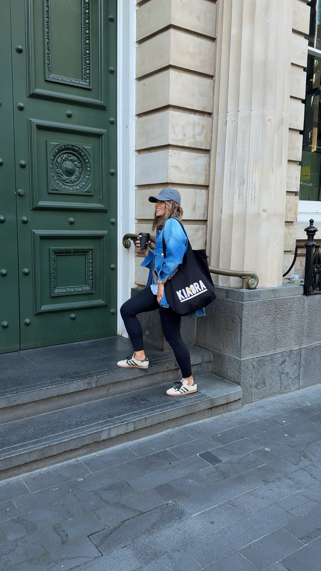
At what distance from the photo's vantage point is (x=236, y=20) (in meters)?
4.57

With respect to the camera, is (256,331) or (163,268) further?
(256,331)

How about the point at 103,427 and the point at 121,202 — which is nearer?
the point at 103,427

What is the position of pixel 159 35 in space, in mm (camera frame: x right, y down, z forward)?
(-10, -2611, 4672)

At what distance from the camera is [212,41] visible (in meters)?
4.85

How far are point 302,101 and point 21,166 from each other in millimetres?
3768

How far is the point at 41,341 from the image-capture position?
4809 millimetres

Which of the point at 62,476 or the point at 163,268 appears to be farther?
the point at 163,268

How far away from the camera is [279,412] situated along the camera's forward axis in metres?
4.50

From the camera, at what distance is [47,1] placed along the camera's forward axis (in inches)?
177

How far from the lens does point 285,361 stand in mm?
5000

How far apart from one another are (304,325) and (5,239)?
3407 millimetres

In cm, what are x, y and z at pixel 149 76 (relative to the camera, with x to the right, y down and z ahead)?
(-12, -226, 486)

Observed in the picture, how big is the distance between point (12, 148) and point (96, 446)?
2933 millimetres

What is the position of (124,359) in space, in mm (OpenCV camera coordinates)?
(-355, 730, 4445)

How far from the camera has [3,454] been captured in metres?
3.04

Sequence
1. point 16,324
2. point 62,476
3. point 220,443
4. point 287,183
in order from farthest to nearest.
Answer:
point 287,183 > point 16,324 > point 220,443 > point 62,476

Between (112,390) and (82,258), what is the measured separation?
5.40 feet

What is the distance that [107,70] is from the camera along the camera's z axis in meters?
4.99

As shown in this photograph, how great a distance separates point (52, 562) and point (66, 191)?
3492 mm

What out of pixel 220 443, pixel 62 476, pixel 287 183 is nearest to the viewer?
pixel 62 476

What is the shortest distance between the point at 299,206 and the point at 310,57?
2.01 m

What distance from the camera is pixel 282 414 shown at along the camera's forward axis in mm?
4461
